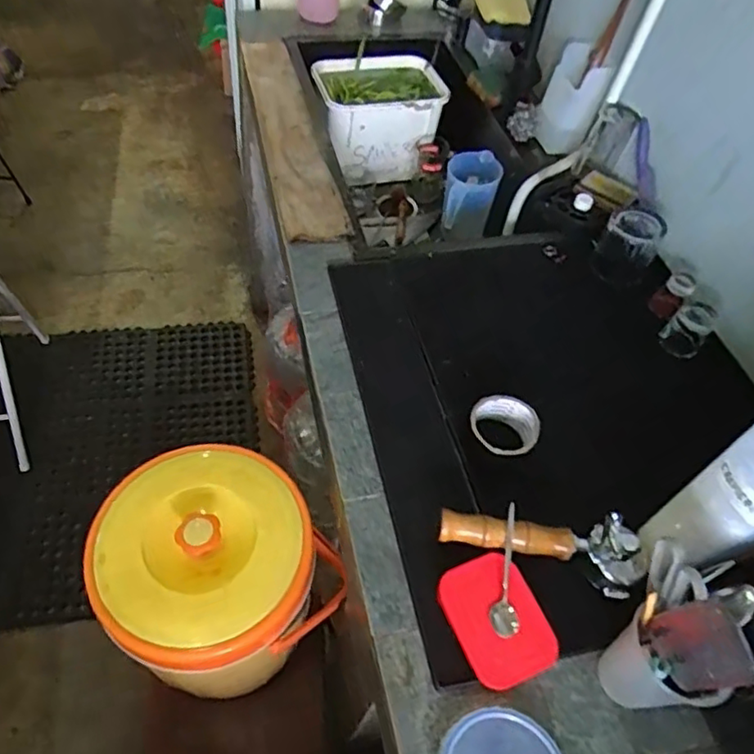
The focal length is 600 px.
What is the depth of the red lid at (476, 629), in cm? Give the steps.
Endpoints: (467, 561), (527, 681)
Real span ≈ 13.5 cm
Span in pixels = √((527 - 467)² + (681 - 561)²) = 134 px
Distance = focal length × real span / span in pixels = 600 × 13.5 / 134 = 60.4 cm
